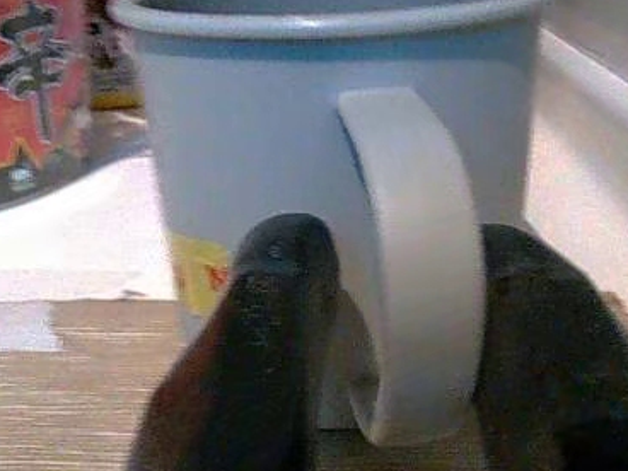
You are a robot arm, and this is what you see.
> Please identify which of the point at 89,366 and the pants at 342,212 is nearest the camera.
Not in the image
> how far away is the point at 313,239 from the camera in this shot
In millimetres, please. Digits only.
95
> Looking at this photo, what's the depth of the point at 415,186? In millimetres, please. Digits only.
82
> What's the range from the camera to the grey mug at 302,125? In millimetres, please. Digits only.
108
